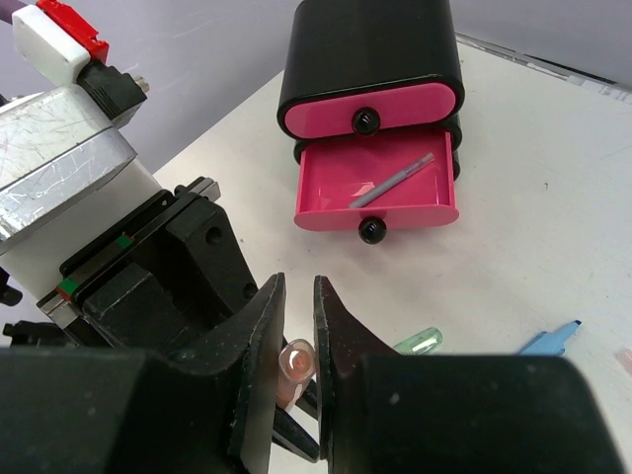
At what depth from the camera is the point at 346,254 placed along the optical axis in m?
0.51

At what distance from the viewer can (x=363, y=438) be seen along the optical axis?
3.7cm

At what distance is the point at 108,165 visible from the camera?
0.10m

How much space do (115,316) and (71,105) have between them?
65 mm

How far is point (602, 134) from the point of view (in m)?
0.49

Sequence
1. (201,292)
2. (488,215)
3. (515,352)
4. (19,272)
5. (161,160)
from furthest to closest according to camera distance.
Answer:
(161,160) > (488,215) > (515,352) > (201,292) > (19,272)

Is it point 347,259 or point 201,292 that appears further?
point 347,259

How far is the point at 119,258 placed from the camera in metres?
0.14

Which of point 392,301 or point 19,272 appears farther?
point 392,301

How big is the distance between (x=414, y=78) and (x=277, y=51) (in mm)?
490

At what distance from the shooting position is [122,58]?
1.976 ft

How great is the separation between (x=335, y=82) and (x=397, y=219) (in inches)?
6.18

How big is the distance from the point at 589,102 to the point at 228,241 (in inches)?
22.67

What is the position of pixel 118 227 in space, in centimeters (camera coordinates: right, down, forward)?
(-7.5, -0.6, 14.5)

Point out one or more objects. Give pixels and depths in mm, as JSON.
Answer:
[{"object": "containers", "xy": [367, 60], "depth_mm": 400}, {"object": "grey pen", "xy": [392, 180], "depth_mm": 445}]

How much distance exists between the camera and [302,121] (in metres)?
0.43

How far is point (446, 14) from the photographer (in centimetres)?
42.3

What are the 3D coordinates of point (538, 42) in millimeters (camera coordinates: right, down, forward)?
(346, -311, 594)
